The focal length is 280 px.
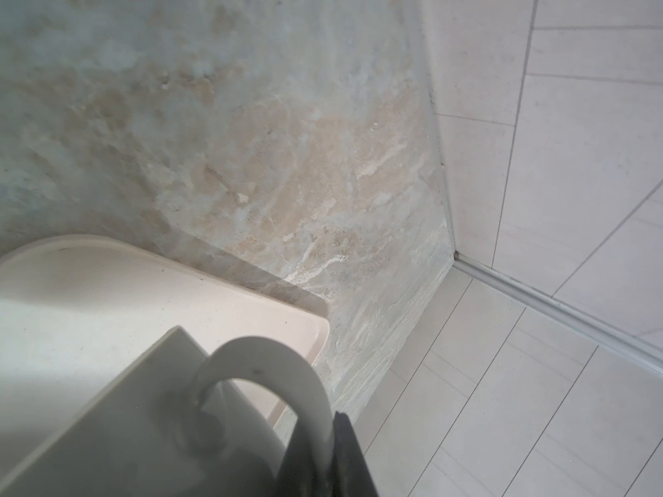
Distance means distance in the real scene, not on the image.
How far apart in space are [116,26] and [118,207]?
66 mm

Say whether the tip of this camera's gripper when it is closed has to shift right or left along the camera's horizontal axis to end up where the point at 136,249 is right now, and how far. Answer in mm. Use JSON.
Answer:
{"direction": "left", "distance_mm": 90}

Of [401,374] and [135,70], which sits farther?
[401,374]

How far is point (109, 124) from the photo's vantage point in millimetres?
113

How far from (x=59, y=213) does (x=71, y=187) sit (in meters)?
0.011

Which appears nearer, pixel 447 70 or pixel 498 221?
pixel 447 70

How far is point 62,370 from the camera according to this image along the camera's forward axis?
131mm

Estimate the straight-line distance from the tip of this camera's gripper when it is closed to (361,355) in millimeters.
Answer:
404

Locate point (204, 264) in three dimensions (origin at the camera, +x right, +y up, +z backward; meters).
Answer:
(-0.081, -0.010, -0.171)

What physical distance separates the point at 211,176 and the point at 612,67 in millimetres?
284

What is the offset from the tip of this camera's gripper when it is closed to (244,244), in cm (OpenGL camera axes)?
(-5.5, 5.8, -9.9)

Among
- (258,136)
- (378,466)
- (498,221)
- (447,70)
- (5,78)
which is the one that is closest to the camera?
(5,78)

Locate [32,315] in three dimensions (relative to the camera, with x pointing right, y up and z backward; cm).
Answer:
(-13.1, -2.7, -11.4)

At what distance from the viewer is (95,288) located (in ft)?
0.421

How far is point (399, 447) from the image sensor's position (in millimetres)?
662

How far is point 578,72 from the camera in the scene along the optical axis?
228mm

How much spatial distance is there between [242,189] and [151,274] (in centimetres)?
6.8

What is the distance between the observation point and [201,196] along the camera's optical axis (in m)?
0.154

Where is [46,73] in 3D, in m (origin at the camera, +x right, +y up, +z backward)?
(-0.099, 0.057, -0.095)

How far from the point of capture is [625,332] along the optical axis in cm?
54.7

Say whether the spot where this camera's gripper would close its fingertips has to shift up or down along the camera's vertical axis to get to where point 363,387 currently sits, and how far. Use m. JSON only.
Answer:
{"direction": "down", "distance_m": 0.216}

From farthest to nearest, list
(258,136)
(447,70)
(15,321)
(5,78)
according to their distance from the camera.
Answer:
(447,70) → (258,136) → (15,321) → (5,78)

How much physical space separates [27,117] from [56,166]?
17 millimetres

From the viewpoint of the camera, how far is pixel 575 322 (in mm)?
591

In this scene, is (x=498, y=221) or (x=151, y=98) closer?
(x=151, y=98)

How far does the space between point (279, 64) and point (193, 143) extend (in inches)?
2.51

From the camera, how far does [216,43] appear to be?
13.2cm
